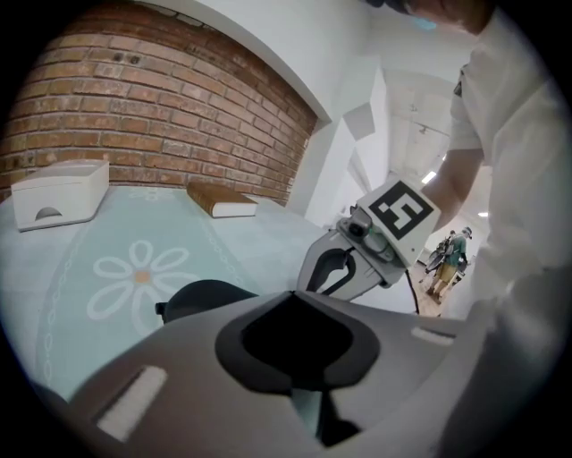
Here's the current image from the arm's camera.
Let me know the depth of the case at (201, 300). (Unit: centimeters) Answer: 9.7 cm
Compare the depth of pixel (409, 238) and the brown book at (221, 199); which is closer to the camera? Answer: Pixel (409, 238)
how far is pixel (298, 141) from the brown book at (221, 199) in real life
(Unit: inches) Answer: 28.6 in
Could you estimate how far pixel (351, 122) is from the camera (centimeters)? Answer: 77.1 cm
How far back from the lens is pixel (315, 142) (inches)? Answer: 33.0 in
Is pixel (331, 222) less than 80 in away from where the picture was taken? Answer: Yep
